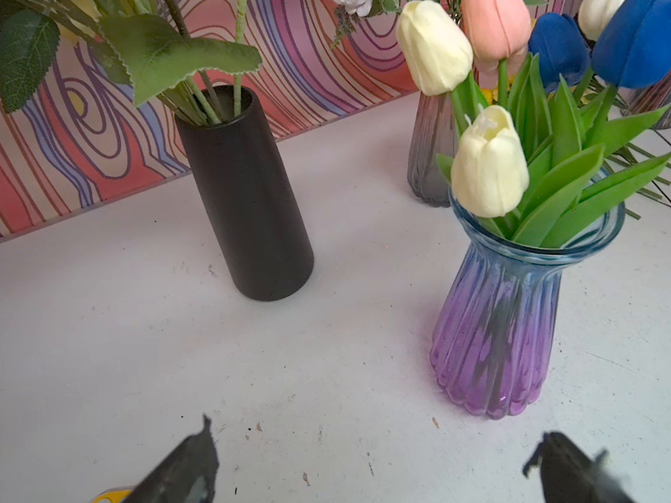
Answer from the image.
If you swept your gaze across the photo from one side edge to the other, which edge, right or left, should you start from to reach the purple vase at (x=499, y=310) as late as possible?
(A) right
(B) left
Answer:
B
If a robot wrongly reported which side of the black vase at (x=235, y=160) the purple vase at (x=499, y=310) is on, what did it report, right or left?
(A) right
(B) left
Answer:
B
